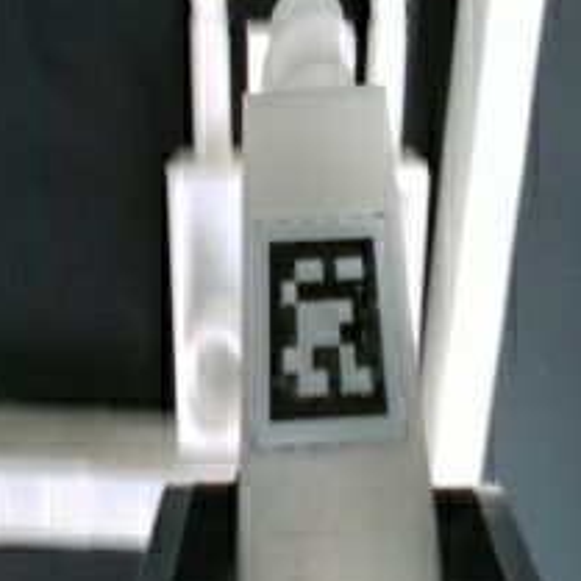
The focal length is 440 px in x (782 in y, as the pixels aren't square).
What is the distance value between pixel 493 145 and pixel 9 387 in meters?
0.221

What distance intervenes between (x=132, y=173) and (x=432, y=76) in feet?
0.439

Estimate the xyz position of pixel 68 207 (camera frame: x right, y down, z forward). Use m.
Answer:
(-0.098, -0.021, 0.196)

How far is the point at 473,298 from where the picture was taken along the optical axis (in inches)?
7.09

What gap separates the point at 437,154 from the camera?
0.644ft

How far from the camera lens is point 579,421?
22.5 centimetres

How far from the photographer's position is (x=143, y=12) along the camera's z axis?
0.601ft

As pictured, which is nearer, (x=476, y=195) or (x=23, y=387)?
(x=476, y=195)

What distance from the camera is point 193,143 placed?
193mm

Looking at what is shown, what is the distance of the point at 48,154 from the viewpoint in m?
0.192

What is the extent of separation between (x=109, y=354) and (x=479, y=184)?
168 millimetres

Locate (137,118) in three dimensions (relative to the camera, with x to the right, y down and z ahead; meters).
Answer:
(-0.066, -0.042, 0.190)

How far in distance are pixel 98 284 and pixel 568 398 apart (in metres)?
0.232

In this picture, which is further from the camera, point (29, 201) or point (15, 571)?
point (15, 571)

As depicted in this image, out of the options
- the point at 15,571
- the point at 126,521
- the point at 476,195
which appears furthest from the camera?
the point at 15,571

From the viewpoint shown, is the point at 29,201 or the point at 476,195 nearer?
the point at 476,195

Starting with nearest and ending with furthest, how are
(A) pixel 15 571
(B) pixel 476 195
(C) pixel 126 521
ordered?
(B) pixel 476 195 → (C) pixel 126 521 → (A) pixel 15 571

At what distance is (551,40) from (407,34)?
6.5cm

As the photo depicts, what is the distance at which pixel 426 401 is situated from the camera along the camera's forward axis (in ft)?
0.674

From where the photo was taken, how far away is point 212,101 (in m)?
0.187

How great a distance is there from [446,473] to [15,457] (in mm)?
186

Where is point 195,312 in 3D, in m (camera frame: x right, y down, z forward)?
(-0.042, 0.006, 0.198)

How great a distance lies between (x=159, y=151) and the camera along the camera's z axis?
0.633 ft
